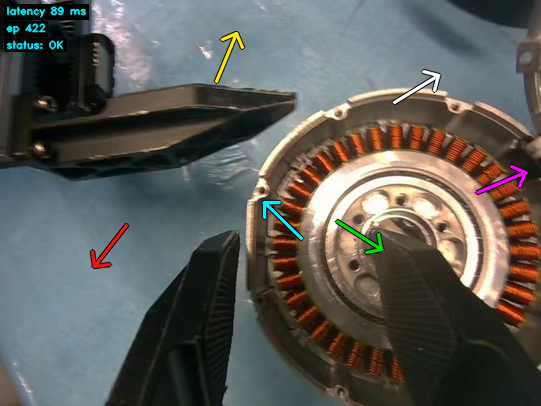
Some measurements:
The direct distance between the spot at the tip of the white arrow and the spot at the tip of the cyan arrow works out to 100 mm.
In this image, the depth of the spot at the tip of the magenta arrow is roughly 106 mm.
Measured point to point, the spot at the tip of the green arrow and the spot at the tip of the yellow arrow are 134 mm apart.
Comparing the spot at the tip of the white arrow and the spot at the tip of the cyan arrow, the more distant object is the spot at the tip of the white arrow.
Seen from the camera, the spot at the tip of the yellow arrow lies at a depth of 172 mm.
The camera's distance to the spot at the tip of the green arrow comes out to 100 mm.
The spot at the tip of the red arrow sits 157 mm from the camera.
